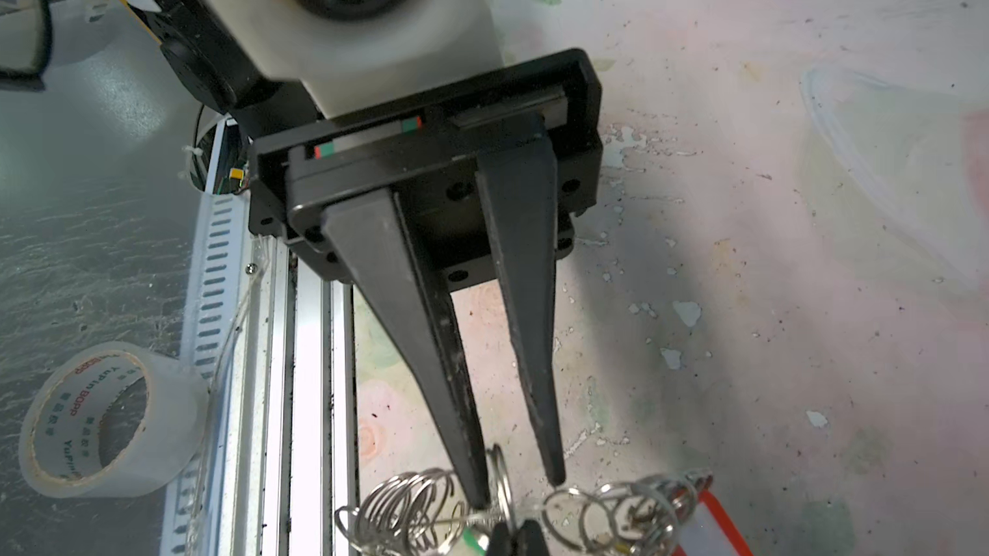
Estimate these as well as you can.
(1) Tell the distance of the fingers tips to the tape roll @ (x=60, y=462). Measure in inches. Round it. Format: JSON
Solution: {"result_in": 14}
